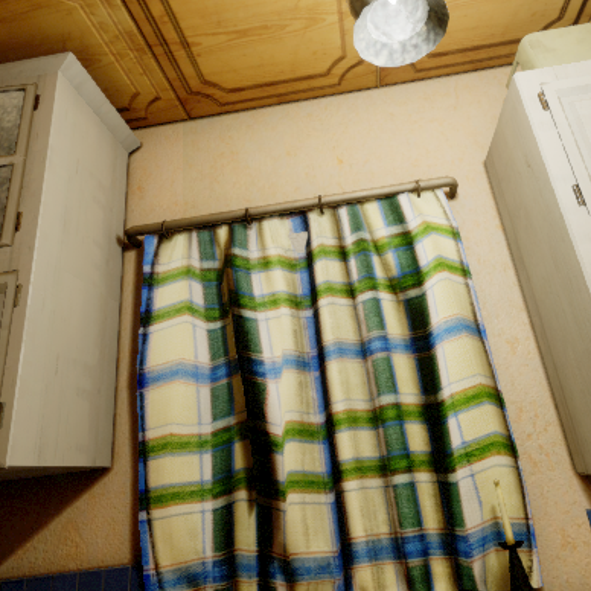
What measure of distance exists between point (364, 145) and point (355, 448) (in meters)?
1.16

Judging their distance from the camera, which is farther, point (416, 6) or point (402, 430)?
point (402, 430)

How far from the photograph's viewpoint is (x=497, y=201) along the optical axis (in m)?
1.75

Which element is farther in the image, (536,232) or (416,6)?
(536,232)

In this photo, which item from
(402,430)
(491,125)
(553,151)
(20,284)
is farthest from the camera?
(491,125)

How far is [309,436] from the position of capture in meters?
1.58

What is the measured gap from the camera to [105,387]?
5.60ft

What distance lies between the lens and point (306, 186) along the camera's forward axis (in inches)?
75.6

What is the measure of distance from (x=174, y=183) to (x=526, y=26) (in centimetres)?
153

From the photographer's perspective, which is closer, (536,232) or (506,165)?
(536,232)

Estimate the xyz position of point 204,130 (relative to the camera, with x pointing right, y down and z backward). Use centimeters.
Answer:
(-39, -73, -209)

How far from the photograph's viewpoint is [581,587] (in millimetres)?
1372

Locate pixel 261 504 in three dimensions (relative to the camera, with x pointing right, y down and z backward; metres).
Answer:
(-0.09, 0.60, -1.49)

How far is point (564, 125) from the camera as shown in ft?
4.22

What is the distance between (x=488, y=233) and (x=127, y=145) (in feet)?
4.95

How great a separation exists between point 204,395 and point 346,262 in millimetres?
663

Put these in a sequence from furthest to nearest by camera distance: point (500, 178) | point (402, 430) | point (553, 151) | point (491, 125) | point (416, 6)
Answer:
point (491, 125) > point (500, 178) > point (402, 430) > point (553, 151) > point (416, 6)

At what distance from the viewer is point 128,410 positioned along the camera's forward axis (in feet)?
5.77

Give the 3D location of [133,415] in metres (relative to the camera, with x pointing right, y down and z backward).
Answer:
(-0.55, 0.40, -1.75)

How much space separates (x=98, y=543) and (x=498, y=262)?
1608mm

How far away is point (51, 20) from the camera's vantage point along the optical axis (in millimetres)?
1615

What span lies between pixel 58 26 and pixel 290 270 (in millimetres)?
1142

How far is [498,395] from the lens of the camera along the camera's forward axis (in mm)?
1499
